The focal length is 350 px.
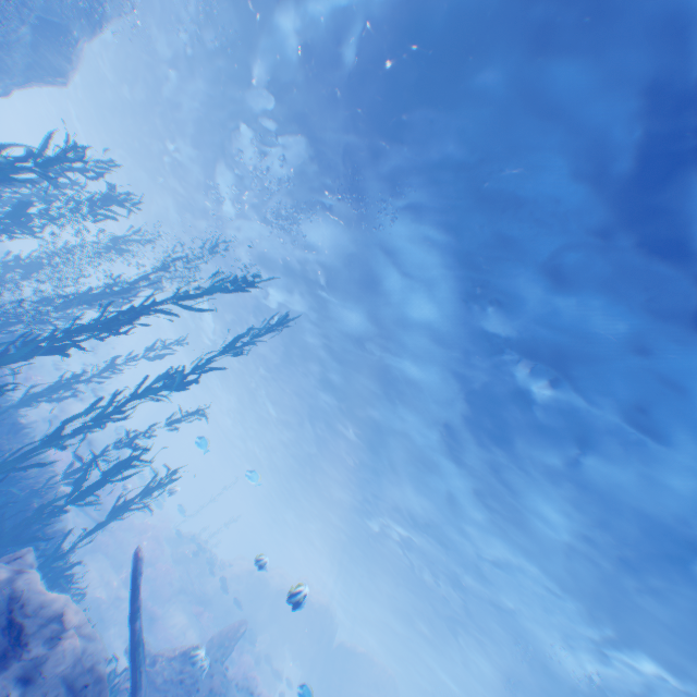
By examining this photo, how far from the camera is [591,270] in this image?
7934mm

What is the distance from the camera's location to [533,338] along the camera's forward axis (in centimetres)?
966

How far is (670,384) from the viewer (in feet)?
25.7

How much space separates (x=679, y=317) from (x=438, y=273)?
576 centimetres

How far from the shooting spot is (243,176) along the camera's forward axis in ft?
53.8

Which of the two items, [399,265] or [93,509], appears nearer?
[399,265]

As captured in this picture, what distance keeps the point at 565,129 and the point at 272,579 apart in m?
33.2

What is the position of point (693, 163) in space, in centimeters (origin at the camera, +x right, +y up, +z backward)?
(604, 324, -611)

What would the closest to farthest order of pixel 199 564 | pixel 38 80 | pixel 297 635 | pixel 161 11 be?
pixel 38 80, pixel 161 11, pixel 199 564, pixel 297 635

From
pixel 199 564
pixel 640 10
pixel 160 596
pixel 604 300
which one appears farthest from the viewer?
pixel 199 564

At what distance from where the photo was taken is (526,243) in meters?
8.68

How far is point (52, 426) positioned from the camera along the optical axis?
742 inches

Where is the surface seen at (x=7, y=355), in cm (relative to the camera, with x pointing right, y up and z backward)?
(-620, -13, -633)

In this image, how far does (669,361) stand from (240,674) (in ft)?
82.3

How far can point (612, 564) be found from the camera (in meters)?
11.2

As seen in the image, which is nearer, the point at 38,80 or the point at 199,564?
the point at 38,80

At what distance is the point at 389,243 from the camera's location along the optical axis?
1184 cm

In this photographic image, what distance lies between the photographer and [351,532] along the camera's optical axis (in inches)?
1109

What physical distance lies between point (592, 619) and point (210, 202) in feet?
85.2

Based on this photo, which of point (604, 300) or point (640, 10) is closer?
point (640, 10)

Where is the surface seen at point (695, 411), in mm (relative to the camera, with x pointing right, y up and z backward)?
(7679, -1386, -7715)

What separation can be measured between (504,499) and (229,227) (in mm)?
19049

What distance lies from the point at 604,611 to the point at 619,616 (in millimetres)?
425
